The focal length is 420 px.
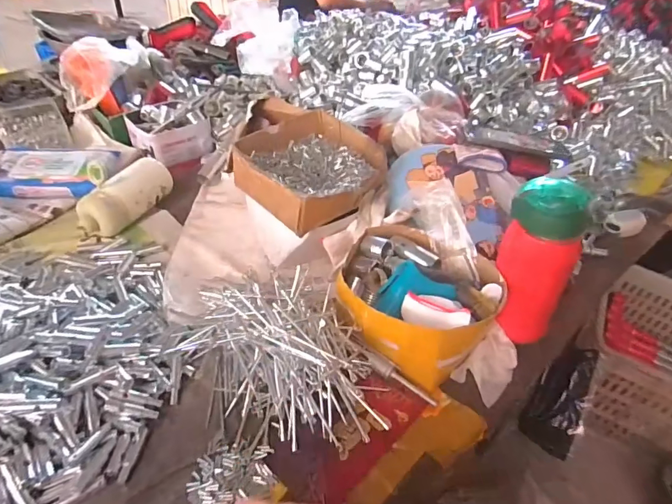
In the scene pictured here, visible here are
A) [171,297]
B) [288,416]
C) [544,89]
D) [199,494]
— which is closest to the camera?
[199,494]

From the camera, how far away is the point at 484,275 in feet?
1.63

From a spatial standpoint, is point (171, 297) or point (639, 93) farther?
point (639, 93)

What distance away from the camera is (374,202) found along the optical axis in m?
0.57

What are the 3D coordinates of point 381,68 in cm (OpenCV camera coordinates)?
(8.8, -35.3, 80.5)

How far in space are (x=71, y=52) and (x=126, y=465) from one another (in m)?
0.73

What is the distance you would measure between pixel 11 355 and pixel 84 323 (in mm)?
69

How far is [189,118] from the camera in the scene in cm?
76.3

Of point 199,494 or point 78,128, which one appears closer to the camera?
point 199,494

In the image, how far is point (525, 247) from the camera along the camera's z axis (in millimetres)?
455

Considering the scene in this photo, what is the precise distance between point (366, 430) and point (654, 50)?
4.055 feet

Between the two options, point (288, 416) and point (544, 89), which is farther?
point (544, 89)

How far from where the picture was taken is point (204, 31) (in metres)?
1.00

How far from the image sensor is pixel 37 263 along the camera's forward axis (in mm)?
594

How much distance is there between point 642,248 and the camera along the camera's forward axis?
70.1 centimetres

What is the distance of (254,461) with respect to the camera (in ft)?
1.34

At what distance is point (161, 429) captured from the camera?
1.412ft

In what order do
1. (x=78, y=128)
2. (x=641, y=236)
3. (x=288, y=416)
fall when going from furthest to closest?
1. (x=78, y=128)
2. (x=641, y=236)
3. (x=288, y=416)

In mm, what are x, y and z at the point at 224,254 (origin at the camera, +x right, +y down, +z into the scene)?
(-163, 3, 624)

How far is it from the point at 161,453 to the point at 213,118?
0.60 m

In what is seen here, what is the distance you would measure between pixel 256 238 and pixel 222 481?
0.36 m

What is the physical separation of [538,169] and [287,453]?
20.76 inches

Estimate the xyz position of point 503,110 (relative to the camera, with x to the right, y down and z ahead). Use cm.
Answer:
(31.6, -26.6, 78.4)
